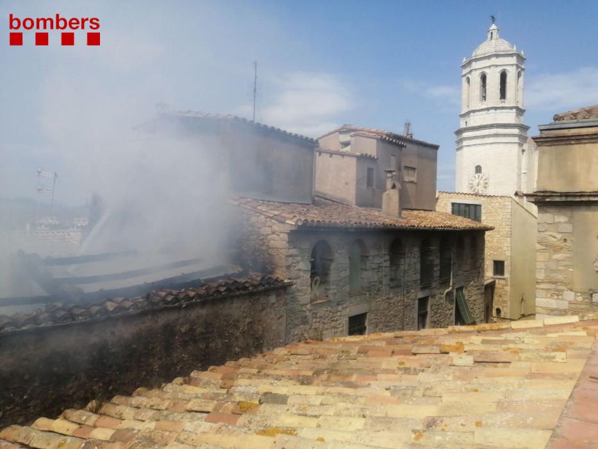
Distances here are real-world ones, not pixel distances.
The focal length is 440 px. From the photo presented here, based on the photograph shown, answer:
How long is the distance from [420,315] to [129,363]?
407 inches

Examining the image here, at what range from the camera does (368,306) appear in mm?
11656

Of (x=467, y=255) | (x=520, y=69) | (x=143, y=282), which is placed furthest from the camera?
(x=520, y=69)

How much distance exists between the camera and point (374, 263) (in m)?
11.7

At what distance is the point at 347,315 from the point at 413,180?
833 centimetres

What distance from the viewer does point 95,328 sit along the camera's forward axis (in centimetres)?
549

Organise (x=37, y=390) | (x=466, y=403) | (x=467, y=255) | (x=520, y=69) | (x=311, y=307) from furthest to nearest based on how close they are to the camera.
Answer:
1. (x=520, y=69)
2. (x=467, y=255)
3. (x=311, y=307)
4. (x=37, y=390)
5. (x=466, y=403)

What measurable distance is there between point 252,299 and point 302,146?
5695mm

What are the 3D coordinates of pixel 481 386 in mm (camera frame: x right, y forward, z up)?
(1463, 3568, -1301)

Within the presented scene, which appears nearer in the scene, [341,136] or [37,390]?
[37,390]

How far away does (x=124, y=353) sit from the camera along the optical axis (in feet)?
19.2

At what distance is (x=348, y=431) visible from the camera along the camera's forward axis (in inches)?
125

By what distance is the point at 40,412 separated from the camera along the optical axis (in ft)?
16.3

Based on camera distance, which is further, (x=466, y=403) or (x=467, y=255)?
(x=467, y=255)

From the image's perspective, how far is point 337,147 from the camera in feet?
53.6

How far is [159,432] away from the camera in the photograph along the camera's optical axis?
3941 mm

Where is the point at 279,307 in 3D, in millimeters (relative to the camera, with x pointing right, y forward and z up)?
(-388, 8664, -1620)

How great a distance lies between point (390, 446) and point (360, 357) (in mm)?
2833

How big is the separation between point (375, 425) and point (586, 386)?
1.43m

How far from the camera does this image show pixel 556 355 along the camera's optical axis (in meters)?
3.98

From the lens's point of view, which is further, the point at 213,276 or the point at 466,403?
the point at 213,276

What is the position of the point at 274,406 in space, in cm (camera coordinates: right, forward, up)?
(-23, 415, -170)

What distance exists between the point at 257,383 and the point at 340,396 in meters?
1.38
